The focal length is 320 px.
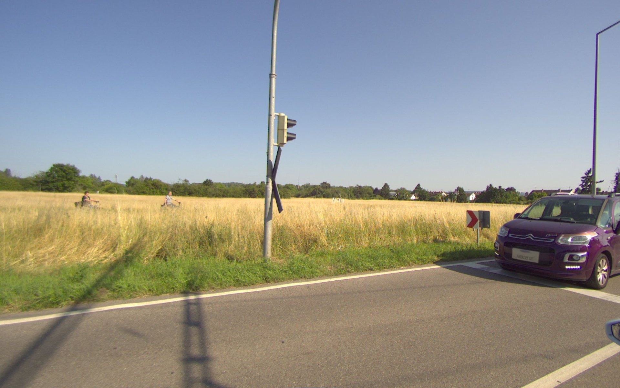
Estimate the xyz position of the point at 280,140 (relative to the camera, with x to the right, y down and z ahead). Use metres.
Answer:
(-0.64, -1.07, 6.41)

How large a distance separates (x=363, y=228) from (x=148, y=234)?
560 centimetres

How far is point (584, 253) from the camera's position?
5735mm

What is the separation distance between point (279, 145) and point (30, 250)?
15.3 feet

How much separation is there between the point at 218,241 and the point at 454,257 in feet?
17.9

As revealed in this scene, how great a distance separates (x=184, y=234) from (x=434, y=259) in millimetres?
5597

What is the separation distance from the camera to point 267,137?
6275mm

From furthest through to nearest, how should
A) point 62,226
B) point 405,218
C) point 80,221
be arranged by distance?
point 405,218, point 80,221, point 62,226

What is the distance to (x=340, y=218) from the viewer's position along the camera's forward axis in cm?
898

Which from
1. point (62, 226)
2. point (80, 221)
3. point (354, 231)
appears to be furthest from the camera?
point (354, 231)

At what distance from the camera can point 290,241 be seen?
7787 millimetres

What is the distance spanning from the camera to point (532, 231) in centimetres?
644

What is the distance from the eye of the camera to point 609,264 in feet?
19.1

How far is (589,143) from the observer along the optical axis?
1333 centimetres

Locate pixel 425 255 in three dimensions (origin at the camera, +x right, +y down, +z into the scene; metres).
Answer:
(2.62, 1.31, 7.39)

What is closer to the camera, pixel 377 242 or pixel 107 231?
pixel 107 231

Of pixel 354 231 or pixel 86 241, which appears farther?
pixel 354 231

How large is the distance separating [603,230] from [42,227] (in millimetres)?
10639

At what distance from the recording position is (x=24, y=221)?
6675 mm

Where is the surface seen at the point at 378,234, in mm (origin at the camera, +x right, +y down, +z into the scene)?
(1931, 1085, 9335)

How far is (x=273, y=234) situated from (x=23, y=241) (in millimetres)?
4589

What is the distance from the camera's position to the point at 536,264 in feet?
22.1

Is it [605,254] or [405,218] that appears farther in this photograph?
[405,218]
